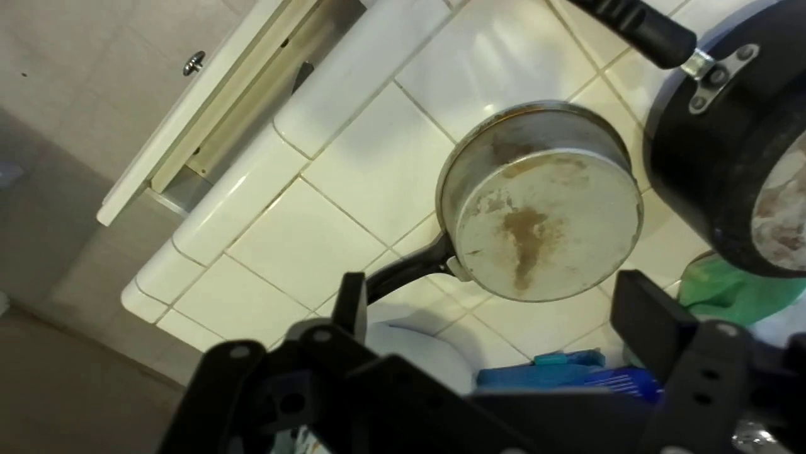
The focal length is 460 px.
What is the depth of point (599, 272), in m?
0.36
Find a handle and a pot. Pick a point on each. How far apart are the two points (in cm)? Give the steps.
Handle: pixel (653, 33), depth ≈ 29.3 cm
Pot: pixel (541, 205), depth ≈ 32.8 cm
Gap across the image ≈ 12.3 cm
Depth gap = 32.8 − 29.3 = 3.5 cm
Straight-line distance = √(gap across the image² + depth gap²) = √(12.3² + 3.5²) = 12.8 cm
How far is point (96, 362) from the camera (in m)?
1.99
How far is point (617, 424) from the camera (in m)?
0.09
